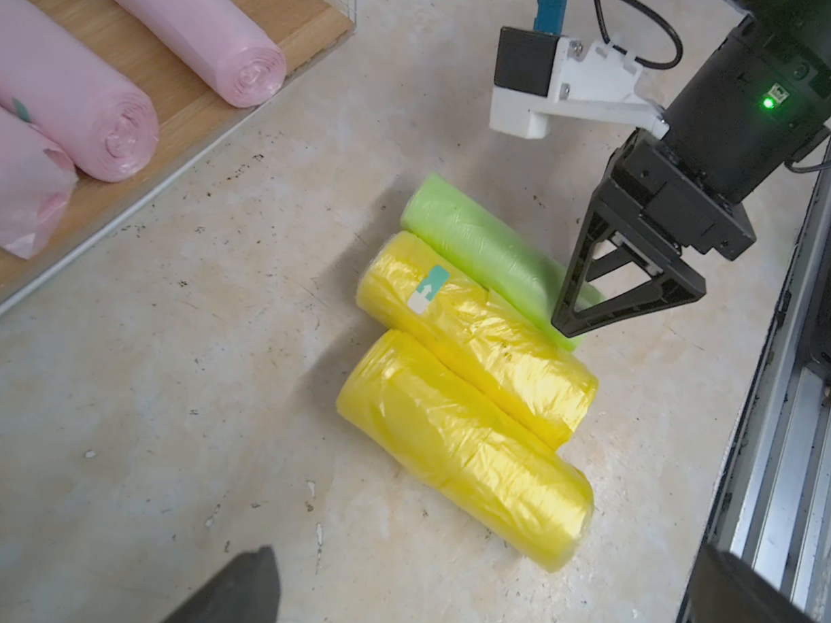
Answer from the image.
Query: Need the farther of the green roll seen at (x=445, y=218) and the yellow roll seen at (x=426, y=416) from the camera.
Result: green roll
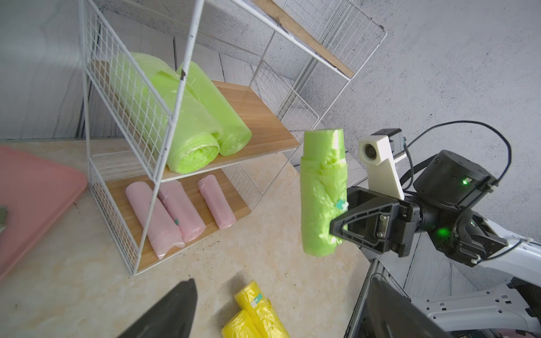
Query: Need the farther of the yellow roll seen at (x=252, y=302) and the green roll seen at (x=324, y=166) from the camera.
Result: yellow roll
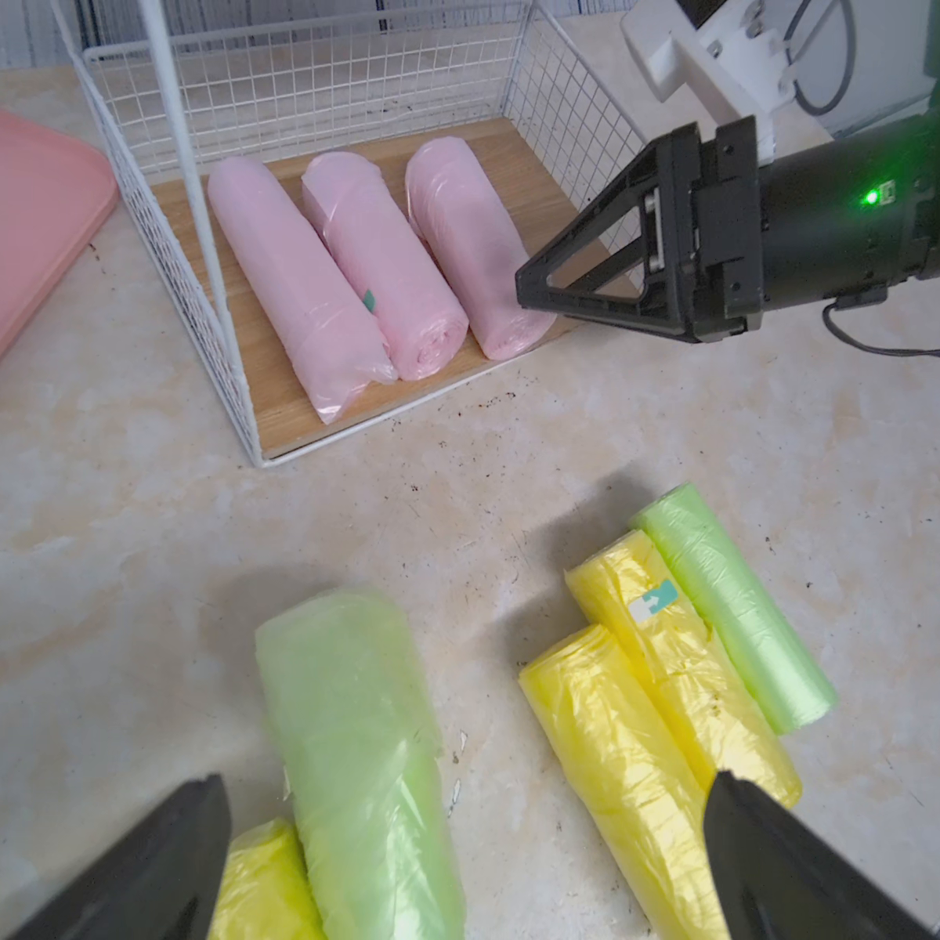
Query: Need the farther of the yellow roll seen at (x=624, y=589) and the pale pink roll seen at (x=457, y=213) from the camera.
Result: pale pink roll
